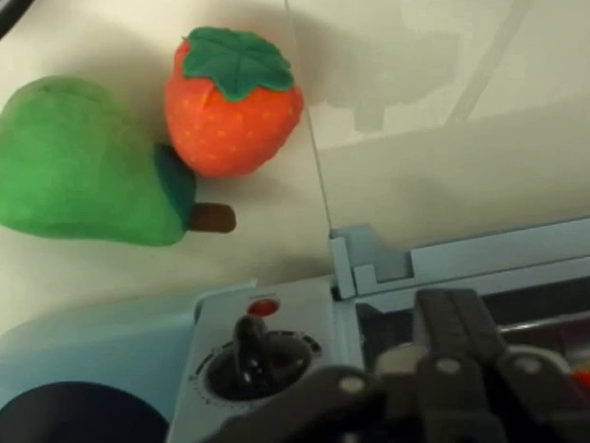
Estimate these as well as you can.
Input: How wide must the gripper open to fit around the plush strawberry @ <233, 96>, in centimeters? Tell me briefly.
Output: The width across the plush strawberry @ <233, 96> works out to 5.0 centimeters.
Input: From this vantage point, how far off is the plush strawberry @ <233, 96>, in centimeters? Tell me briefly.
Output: The estimated depth of the plush strawberry @ <233, 96> from the camera is 24.2 centimeters.
